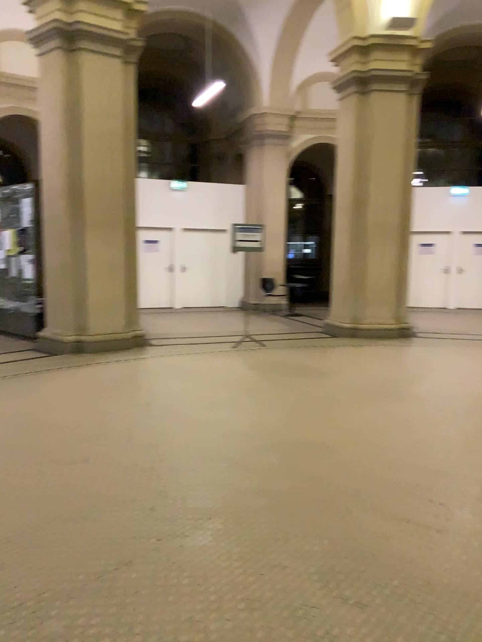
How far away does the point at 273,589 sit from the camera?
2.19 meters

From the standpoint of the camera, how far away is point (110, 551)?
7.97ft

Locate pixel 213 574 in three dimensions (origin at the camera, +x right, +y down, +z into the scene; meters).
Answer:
(-0.11, 1.11, 2.27)

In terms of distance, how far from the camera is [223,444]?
3.84 meters

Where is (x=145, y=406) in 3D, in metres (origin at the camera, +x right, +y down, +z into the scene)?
(-0.83, 0.82, 4.70)

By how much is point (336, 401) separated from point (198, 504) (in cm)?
233

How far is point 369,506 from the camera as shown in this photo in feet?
9.56

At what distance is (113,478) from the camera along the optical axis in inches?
126

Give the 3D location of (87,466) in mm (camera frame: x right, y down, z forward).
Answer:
(-967, 971, 3385)

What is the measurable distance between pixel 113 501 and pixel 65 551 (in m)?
0.51

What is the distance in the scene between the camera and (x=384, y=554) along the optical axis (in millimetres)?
2457

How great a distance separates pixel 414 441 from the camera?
396cm

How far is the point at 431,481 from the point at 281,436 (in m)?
1.14

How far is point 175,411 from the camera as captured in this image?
181 inches

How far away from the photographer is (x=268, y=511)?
283 cm

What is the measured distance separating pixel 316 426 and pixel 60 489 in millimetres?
2034
